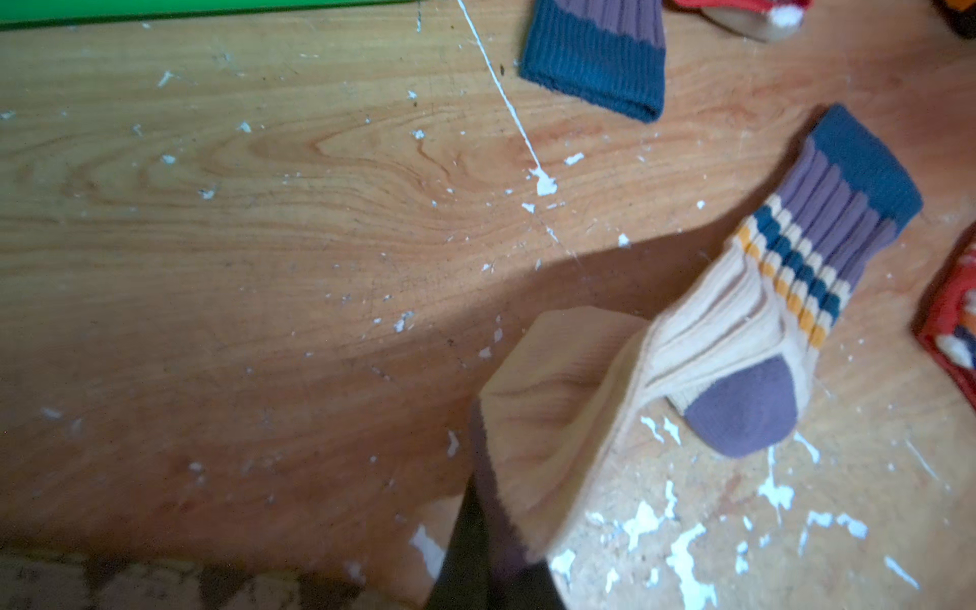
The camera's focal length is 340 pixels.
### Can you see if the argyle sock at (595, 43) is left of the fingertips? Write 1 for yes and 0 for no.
0

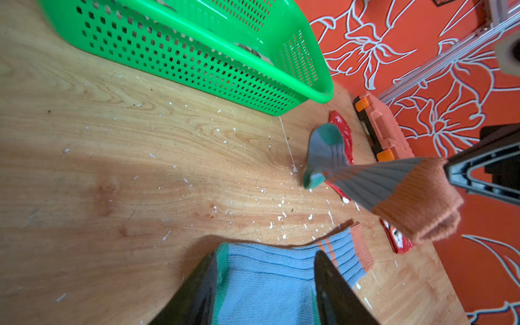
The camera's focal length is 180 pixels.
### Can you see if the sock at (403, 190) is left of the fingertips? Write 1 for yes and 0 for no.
0

